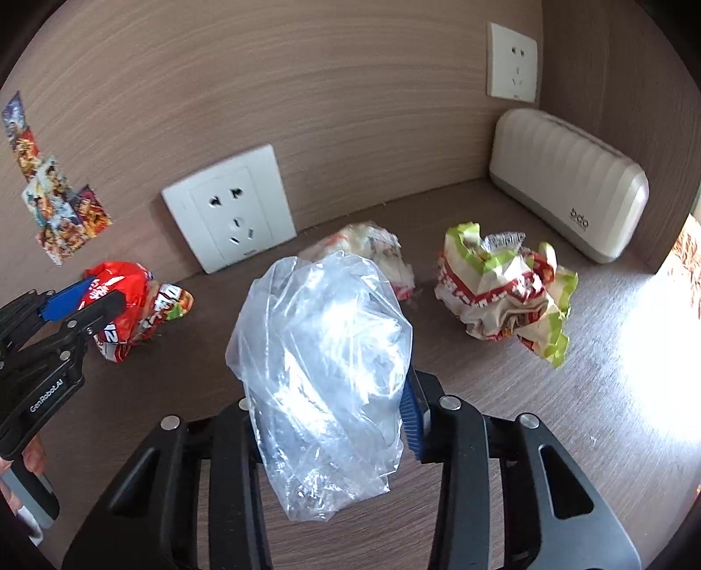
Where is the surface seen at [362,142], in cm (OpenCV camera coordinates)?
(1.1, -11.7, 19.4)

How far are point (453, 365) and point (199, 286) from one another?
20.0cm

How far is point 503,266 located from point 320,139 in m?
0.155

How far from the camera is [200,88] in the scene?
116 mm

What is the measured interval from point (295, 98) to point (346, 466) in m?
0.209

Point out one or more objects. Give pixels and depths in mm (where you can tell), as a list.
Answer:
- cream ribbed box (569, 183): 160 mm
- wooden desk (547, 416): 105 mm
- clear plastic bag (324, 364)
- white crumpled wrapper (385, 254): 150 mm
- white wall socket (228, 210): 178 mm

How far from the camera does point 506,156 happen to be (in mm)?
214

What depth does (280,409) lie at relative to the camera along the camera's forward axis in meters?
0.076

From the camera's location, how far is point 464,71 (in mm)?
167

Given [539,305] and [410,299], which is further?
[410,299]

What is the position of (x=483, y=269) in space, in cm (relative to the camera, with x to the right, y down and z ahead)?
(5.7, -0.8, 10.4)

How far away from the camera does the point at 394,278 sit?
14.8 centimetres

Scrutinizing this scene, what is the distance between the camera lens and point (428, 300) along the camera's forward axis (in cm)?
16.8

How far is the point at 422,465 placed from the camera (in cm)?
10.4

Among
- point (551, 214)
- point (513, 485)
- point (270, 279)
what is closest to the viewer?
point (513, 485)

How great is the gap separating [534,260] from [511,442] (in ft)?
0.268

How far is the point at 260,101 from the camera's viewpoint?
14.1 cm

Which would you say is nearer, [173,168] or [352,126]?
[173,168]
